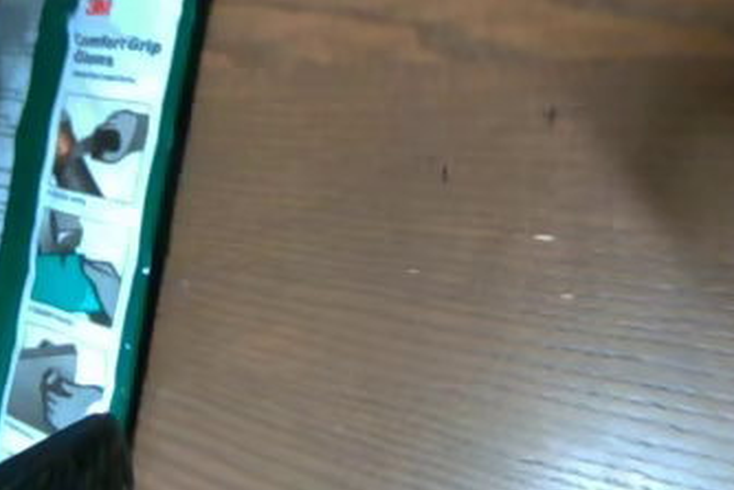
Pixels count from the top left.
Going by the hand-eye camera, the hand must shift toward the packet up.
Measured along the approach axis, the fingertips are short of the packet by 21.8 centimeters.
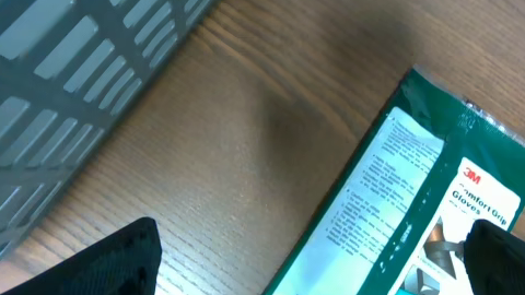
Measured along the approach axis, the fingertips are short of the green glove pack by 16.1 centimeters.
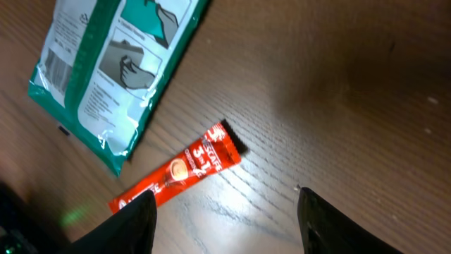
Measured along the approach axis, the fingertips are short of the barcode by 14.0 centimeters.
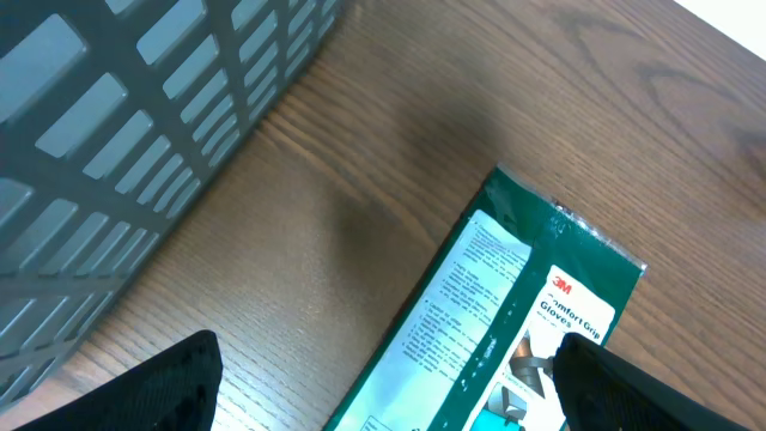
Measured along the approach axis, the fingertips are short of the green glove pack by 16.1 centimeters.
